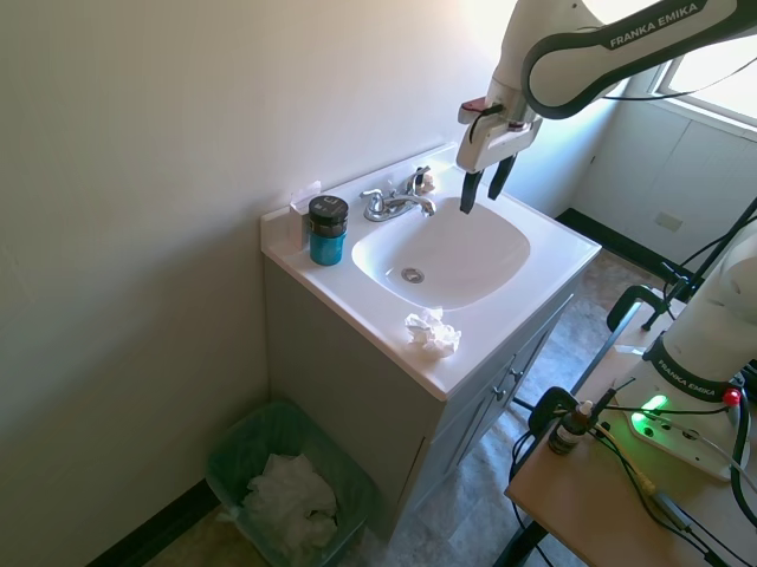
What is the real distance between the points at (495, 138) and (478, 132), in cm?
4.4
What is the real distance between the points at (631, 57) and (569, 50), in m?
0.067
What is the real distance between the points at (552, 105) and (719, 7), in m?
0.177
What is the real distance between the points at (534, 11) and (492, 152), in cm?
19.8
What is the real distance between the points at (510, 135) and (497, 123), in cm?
6.0
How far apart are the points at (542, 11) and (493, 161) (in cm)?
21.7
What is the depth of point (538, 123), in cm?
79.7
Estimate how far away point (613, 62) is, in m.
0.527
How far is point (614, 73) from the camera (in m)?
0.531
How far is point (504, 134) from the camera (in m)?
0.736
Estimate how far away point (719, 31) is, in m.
0.473
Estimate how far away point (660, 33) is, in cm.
49.6
